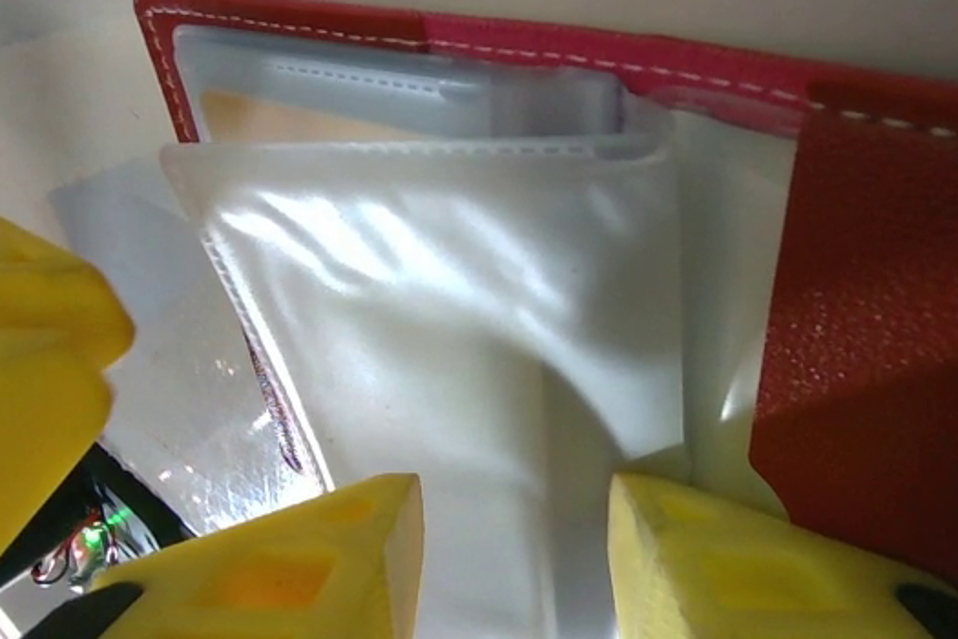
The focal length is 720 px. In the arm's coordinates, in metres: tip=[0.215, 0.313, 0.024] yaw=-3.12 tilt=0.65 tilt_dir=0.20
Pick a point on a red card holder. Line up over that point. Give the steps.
Red card holder: at (951, 289)
Where the gripper would land: (537, 489)
Gap right in the image ≈ 0.036 m
Gap up in the image ≈ 0.047 m
Image right, in the arm's axes = (cos(yaw), sin(yaw)) = (cos(-3.12), sin(-3.12)) = (-1.000, -0.022)
Image up, in the arm's axes = (-sin(yaw), cos(yaw)) = (0.022, -1.000)
Move = gap right × image right + gap up × image up = 0.036 × (-1.000, -0.022) + 0.047 × (0.022, -1.000) = (-0.035, -0.048) m
Goal = tip + move = (0.215, 0.313) + (-0.035, -0.048) = (0.180, 0.265) m
Distance to move = √((-0.035)² + (-0.048)²) = 0.059 m
Already lined up (within 0.02 m)? 0.059 ≥ 0.02, so no
